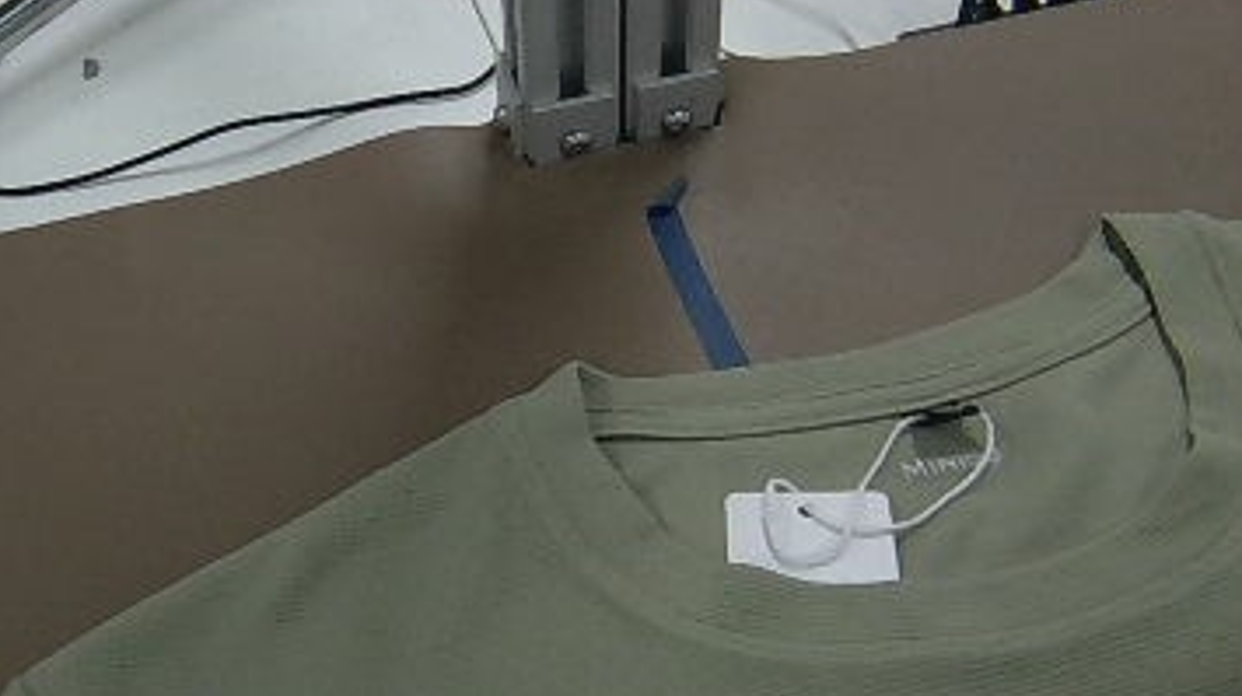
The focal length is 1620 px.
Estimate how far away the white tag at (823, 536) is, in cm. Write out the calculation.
Actual size ≈ 4.0 cm
Edges: (729, 536), (893, 536)
Size in pixels = 893 - 729 = 164 px
Distance from the camera = focal length * actual size / size in pixels = 1620 * 4.0 / 164 = 39.5 cm
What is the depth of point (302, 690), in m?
0.387
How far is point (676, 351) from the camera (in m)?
0.455
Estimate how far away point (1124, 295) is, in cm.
45.1
